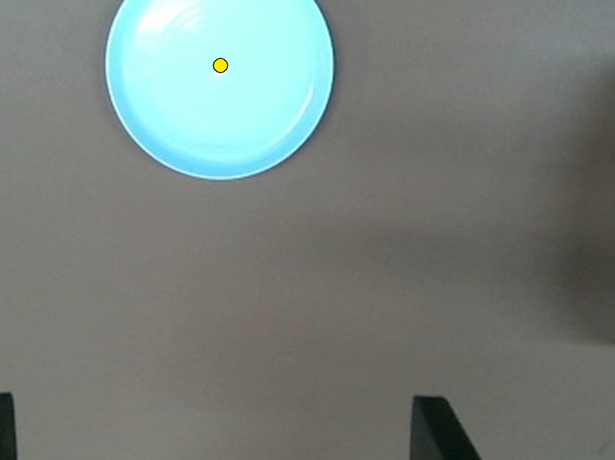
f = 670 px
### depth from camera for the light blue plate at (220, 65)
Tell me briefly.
Close to 56.0 centimeters.

